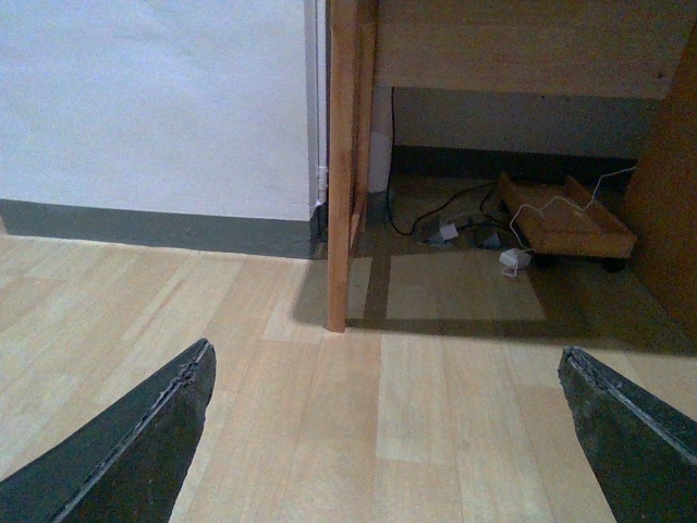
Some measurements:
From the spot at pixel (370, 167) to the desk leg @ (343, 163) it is 64.2 cm.
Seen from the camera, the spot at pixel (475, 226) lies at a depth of 133.0 cm.
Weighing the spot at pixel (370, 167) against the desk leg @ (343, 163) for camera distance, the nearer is the desk leg @ (343, 163).
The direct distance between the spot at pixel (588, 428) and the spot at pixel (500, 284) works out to 101.6 cm.
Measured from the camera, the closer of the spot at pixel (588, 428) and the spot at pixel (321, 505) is the spot at pixel (588, 428).
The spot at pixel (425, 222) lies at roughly 133.7 cm from the camera.
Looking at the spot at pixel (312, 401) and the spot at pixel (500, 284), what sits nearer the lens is the spot at pixel (312, 401).
